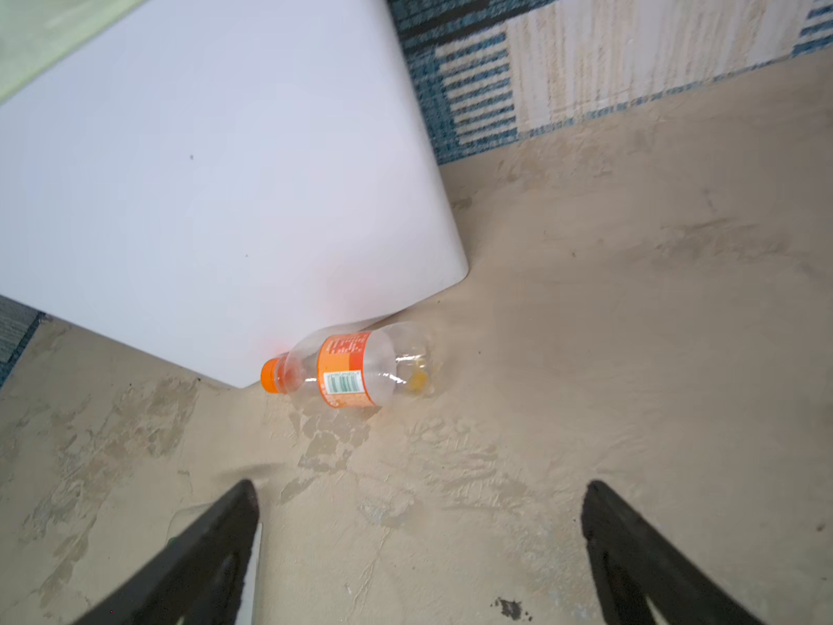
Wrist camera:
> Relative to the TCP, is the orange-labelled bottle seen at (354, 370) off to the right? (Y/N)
N
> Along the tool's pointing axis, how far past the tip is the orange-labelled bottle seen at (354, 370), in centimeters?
15.1
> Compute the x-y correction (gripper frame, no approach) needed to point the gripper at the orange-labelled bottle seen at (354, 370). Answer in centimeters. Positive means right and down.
-4.7, 6.7
